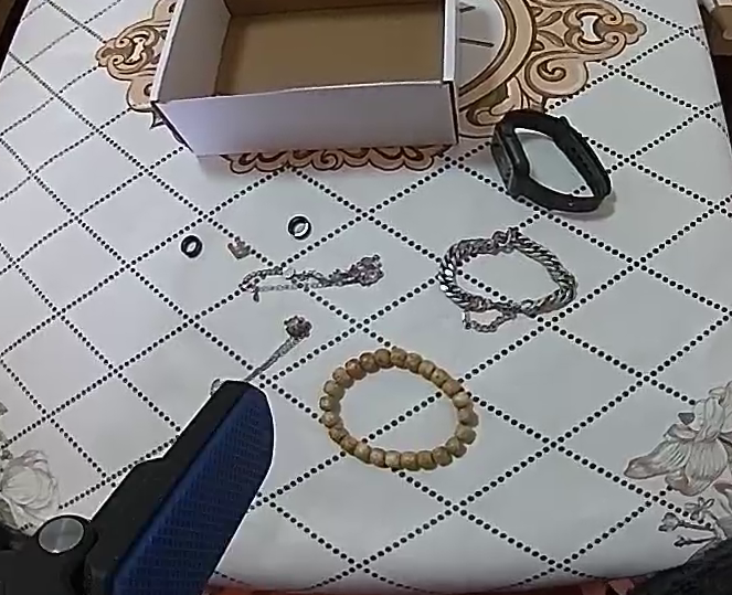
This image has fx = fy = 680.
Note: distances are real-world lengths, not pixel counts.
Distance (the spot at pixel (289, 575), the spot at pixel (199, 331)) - 15.1 centimetres
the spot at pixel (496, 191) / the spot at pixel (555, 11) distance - 14.5 centimetres
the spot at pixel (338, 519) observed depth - 36.3 centimetres
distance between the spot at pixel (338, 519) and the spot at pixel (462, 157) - 22.6 centimetres
